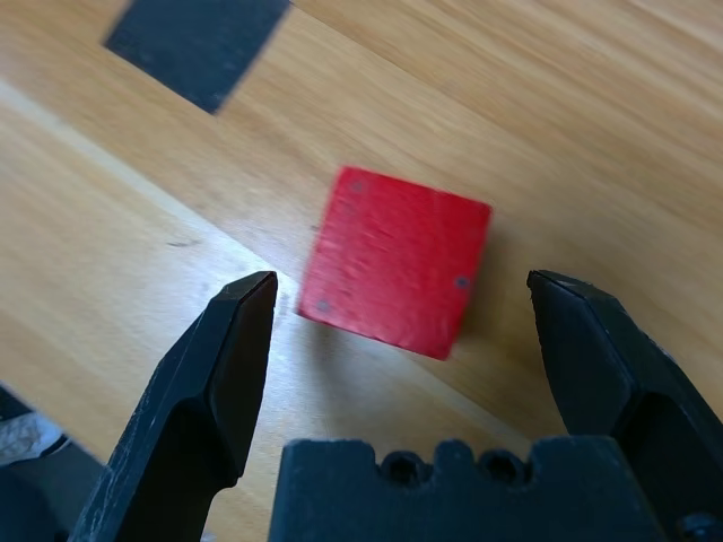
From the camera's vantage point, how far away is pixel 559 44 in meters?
0.148

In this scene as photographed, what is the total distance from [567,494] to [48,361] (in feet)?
0.548

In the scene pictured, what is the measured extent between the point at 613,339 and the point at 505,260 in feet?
0.196

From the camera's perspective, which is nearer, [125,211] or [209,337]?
[209,337]

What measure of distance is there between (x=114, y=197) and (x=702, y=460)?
17.4 centimetres

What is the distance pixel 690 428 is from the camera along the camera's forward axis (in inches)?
2.75

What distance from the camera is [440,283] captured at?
0.107 metres

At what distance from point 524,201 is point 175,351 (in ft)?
0.374

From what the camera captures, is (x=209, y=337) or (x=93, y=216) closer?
(x=209, y=337)

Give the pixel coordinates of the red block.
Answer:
(395, 260)

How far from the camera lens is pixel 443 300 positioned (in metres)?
0.106

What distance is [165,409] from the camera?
2.89 inches

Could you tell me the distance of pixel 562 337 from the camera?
105 mm

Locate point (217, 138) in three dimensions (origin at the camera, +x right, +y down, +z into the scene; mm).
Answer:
(-47, -46, 157)

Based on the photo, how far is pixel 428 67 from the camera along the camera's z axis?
15.1 cm

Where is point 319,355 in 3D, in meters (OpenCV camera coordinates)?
(-0.011, 0.028, 0.148)

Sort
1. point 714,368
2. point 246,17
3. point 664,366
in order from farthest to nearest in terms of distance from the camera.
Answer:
1. point 246,17
2. point 714,368
3. point 664,366

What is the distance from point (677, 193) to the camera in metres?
0.140
